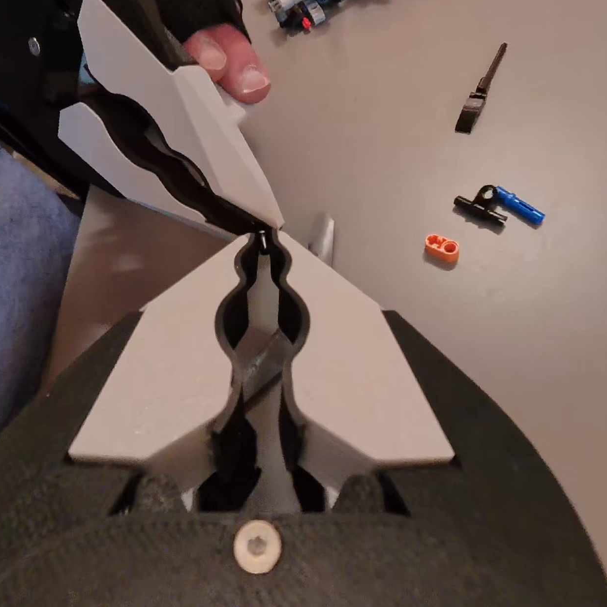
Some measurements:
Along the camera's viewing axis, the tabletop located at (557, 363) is 163 mm out.
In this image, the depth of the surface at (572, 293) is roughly 170 mm.
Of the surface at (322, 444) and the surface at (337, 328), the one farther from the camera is the surface at (337, 328).
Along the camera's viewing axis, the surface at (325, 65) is 258 mm out.
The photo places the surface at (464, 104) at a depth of 216 mm.
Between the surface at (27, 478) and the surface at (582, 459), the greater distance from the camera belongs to the surface at (582, 459).
